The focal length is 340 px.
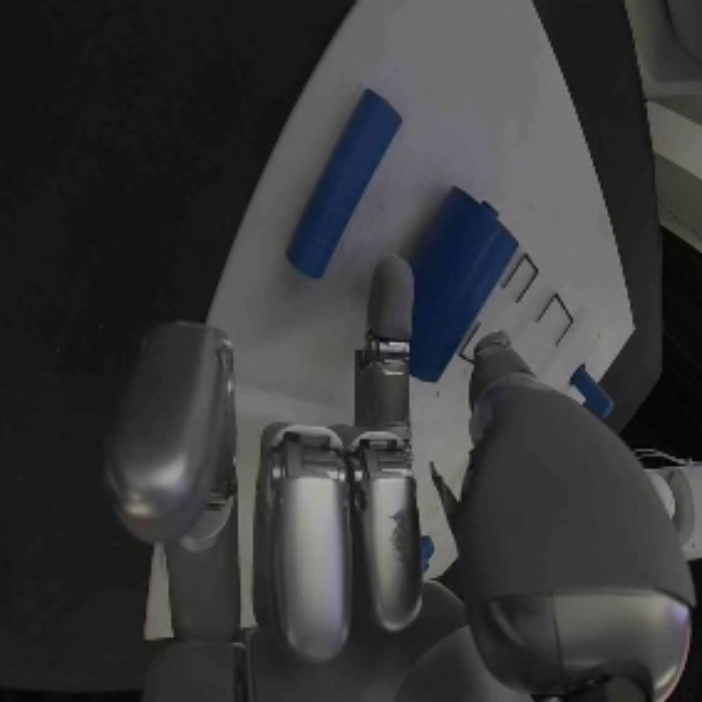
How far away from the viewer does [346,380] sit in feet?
0.522

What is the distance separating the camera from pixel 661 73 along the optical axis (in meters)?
0.198

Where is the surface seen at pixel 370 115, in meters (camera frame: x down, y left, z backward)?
(-0.056, -0.004, -0.091)

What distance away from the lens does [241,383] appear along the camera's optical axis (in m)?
0.136

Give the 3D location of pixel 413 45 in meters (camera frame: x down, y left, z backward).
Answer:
(-0.083, -0.017, -0.095)

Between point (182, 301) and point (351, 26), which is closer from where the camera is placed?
point (351, 26)

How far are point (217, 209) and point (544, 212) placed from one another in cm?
15.5

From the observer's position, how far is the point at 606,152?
15.0 centimetres

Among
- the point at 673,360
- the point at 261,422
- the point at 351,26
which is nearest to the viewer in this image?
the point at 351,26

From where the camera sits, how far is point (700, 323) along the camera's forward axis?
83.9 centimetres

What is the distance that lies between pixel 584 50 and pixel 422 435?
0.661ft

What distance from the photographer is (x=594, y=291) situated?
21.1cm

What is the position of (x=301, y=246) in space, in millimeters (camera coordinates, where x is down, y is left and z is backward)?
(-26, 16, -105)

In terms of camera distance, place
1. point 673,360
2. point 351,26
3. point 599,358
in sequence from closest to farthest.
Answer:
point 351,26
point 599,358
point 673,360

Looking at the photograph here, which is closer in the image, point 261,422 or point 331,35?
point 331,35

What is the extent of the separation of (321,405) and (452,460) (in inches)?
5.23

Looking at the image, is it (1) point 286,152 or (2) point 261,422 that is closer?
(1) point 286,152

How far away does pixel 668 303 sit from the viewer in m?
0.955

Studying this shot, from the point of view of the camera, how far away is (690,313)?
2.879ft

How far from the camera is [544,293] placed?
0.163 meters

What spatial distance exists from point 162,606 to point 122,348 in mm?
165

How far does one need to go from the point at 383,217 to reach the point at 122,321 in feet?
0.331
